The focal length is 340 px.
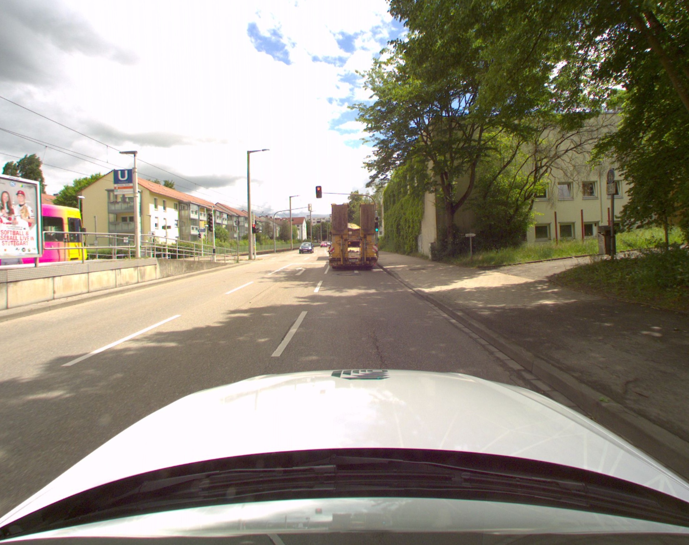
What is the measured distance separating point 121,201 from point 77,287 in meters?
42.0

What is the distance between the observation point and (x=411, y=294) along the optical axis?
32.8ft

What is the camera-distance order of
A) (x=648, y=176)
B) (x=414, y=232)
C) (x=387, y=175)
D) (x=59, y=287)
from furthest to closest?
(x=414, y=232), (x=387, y=175), (x=59, y=287), (x=648, y=176)

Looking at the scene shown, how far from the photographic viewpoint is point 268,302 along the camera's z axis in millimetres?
9170

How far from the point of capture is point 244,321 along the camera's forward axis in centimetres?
696

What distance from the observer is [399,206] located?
33333 mm

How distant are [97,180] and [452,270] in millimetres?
61749

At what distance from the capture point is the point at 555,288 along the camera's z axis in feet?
28.1

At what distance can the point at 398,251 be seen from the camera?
33.8 metres

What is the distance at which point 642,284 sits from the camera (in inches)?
277

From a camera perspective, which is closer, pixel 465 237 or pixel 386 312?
pixel 386 312

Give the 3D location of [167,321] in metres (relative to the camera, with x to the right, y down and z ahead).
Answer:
(-3.52, 0.94, 7.14)

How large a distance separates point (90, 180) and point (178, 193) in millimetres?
13046

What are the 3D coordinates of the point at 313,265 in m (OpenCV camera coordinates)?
(-2.00, -0.52, 22.98)

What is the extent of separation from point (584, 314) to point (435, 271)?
8.93 meters

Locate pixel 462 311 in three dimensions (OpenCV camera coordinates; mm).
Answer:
(2342, 734, 6824)

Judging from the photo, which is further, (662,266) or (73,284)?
(73,284)

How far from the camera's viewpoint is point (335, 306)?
836 centimetres

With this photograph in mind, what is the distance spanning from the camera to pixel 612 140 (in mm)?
9865

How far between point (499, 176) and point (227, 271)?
599 inches

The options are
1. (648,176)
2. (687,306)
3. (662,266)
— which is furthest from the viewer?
(648,176)

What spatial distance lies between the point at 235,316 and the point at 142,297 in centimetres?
460

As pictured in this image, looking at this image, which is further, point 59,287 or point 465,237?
point 465,237
